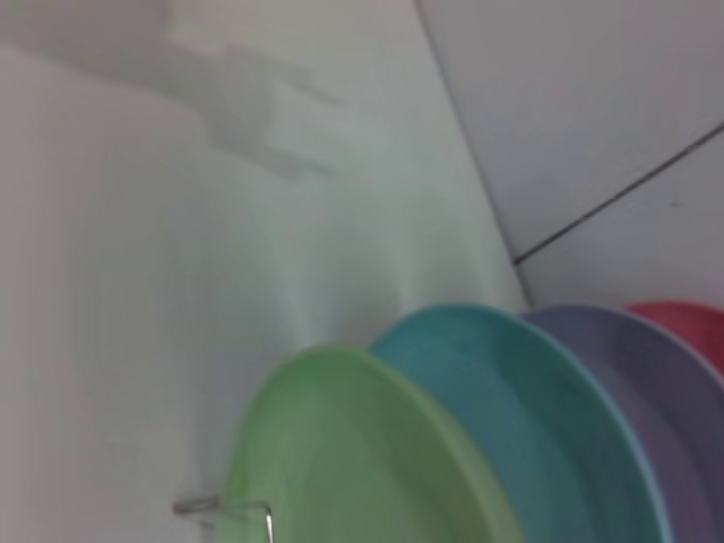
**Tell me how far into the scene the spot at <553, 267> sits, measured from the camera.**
51.4 cm

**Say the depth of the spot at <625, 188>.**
46.0 cm

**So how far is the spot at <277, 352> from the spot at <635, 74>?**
28.9 cm

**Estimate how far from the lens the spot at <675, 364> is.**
31.1 cm

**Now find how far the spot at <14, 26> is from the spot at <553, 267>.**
38.8 cm

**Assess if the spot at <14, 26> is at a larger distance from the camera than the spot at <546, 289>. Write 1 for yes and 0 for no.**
0

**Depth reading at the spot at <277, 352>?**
40.0 cm

